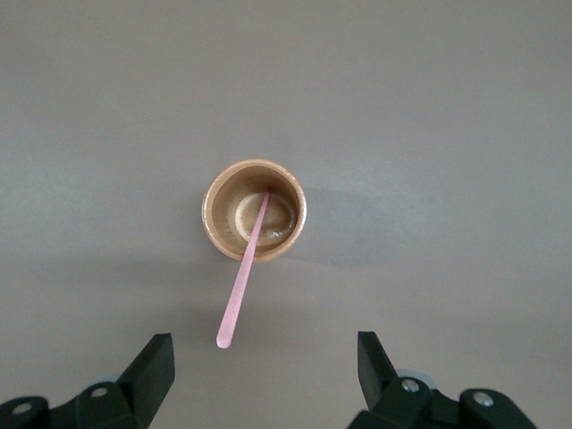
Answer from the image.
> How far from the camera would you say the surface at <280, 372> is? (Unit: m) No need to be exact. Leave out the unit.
0.38
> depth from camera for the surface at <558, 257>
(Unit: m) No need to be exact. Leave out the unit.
0.38
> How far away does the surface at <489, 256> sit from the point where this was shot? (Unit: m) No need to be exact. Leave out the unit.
0.38
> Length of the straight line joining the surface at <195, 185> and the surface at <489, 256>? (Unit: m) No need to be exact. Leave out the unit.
0.34
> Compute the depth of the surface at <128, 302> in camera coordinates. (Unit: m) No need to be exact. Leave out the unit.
0.39
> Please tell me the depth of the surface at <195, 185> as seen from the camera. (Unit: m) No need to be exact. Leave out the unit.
0.39
